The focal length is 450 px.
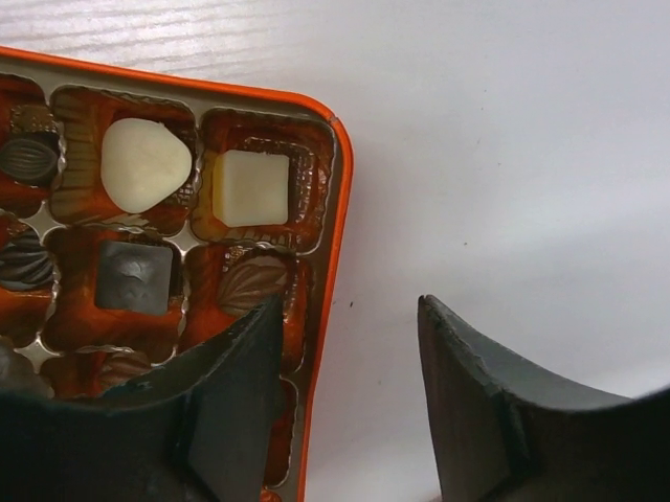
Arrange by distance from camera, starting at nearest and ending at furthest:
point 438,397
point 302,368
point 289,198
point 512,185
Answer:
point 438,397, point 302,368, point 289,198, point 512,185

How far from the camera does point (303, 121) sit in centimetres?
14.3

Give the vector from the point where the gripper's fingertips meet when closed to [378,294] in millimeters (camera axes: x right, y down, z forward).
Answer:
(15, 2, 56)

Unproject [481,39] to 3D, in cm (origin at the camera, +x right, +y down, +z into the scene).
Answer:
(6.2, -9.0, 18.9)

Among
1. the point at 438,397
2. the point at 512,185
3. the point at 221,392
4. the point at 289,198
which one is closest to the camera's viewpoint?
the point at 221,392

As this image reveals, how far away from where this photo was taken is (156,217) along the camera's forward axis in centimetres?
17.1

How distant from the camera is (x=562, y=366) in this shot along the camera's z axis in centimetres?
21.8

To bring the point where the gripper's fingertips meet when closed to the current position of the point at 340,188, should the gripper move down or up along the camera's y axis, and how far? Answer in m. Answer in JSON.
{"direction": "up", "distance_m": 0.037}

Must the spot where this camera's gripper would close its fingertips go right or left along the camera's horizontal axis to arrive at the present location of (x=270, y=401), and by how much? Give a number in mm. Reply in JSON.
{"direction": "left", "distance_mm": 23}

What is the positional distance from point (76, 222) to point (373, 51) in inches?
5.10

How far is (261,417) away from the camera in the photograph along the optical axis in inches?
4.56

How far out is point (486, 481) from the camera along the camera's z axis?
74 millimetres

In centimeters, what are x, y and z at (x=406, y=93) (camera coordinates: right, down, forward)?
(3.1, -6.7, 19.1)

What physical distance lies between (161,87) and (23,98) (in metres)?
0.067

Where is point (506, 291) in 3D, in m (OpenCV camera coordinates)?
(0.080, 0.019, 0.209)

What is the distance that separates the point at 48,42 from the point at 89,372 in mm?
127

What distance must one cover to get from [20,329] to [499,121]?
0.205 m

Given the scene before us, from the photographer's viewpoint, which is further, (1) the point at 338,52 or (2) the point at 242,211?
(1) the point at 338,52

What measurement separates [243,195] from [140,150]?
4.0 cm

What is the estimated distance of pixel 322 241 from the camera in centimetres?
14.8

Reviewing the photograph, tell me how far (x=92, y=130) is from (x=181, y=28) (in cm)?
5.7

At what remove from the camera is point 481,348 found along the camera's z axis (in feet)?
0.312

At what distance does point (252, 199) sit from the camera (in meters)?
0.166

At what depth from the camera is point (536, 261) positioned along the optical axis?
20.8 cm

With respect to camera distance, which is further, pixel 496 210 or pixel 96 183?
pixel 496 210

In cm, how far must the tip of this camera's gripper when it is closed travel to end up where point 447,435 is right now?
5.6

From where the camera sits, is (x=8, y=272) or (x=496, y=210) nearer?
(x=8, y=272)
